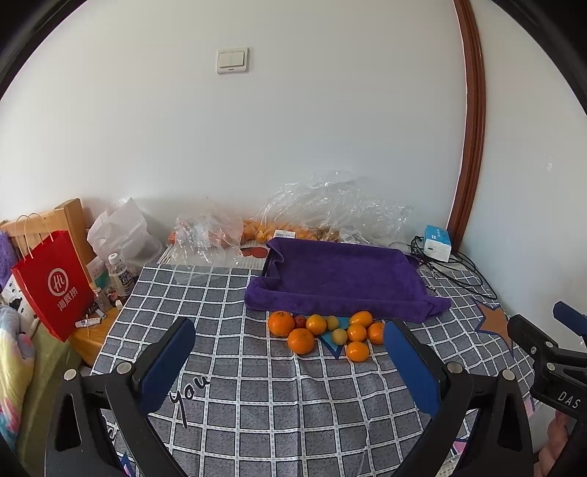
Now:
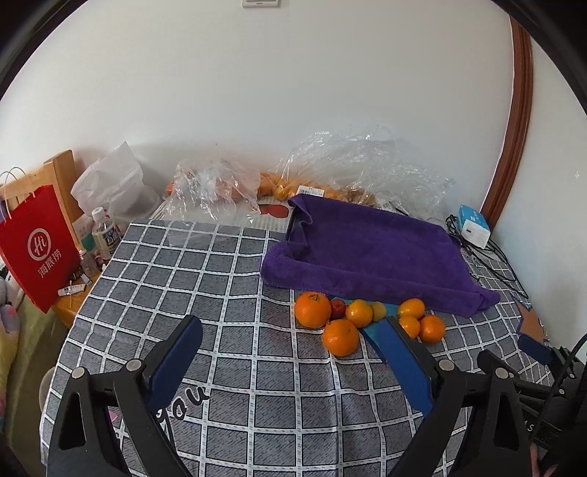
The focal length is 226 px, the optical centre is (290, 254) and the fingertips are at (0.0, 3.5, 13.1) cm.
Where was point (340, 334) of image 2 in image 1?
[298, 338]
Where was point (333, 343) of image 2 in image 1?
[294, 344]
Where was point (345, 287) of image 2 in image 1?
[306, 307]
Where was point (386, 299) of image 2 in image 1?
[342, 314]
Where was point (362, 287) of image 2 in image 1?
[320, 306]
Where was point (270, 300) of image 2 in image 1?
[251, 319]
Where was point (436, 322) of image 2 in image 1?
[381, 327]
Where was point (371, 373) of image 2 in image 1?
[325, 365]
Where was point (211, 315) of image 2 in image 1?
[210, 331]
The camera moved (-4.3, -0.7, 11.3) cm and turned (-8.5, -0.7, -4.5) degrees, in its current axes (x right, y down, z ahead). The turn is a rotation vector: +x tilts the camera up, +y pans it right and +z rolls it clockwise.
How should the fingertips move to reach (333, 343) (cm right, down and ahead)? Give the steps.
In image 1: (294, 344)
Lens distortion: too large to triangulate
Estimated depth ≈ 21.5 cm
Right of the camera ≈ 4.4 cm
Down from the camera ≈ 9.0 cm
Offset = (right, down, depth) - fingertips = (4.4, 9.0, 21.5) - (0.0, 3.5, 13.1) = (4.4, 5.5, 8.4) cm
Would closing now pinch that exact spot? no
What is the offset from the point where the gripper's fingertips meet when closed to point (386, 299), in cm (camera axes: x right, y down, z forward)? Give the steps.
In image 1: (342, 314)
Lens distortion: too large to triangulate
Estimated depth ≈ 28.6 cm
Right of the camera ≈ 13.2 cm
Down from the camera ≈ 6.1 cm
Offset = (right, down, depth) - fingertips = (13.2, 6.1, 28.6) - (0.0, 3.5, 13.1) = (13.2, 2.6, 15.5) cm
Would closing now pinch that exact spot? no
